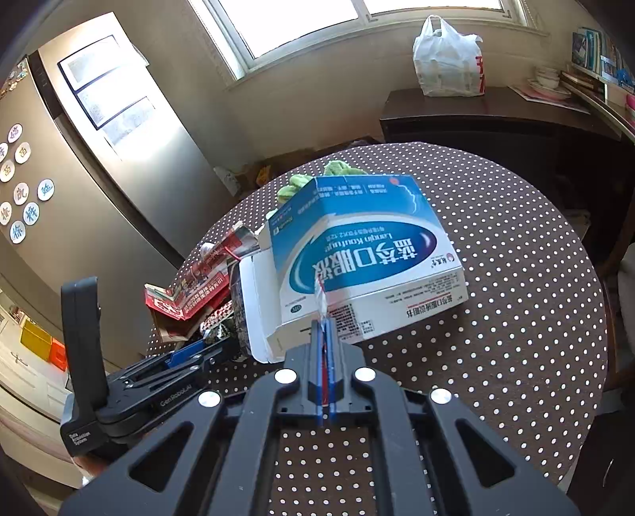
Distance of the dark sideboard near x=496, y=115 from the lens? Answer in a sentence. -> From where the picture was taken, the dark sideboard near x=496, y=115 is about 47.7 centimetres away.
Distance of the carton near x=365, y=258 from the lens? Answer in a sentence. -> From where the picture was taken, the carton near x=365, y=258 is about 14.7 centimetres away.
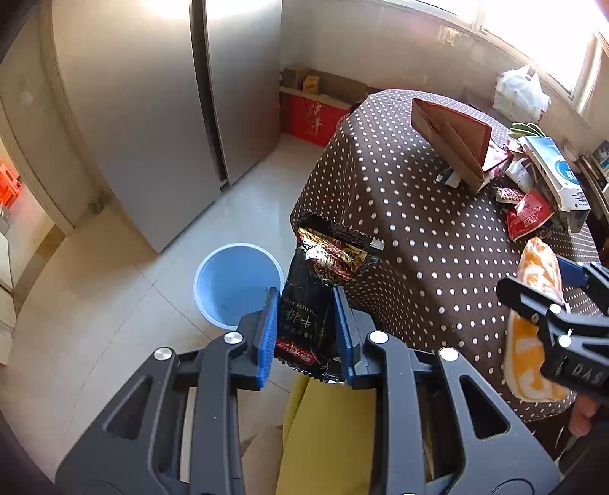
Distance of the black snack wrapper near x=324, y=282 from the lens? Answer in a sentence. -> From where the picture was taken, the black snack wrapper near x=324, y=282 is about 13.6 centimetres away.
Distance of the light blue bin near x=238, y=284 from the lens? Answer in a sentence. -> From where the picture was taken, the light blue bin near x=238, y=284 is about 81.1 centimetres away.
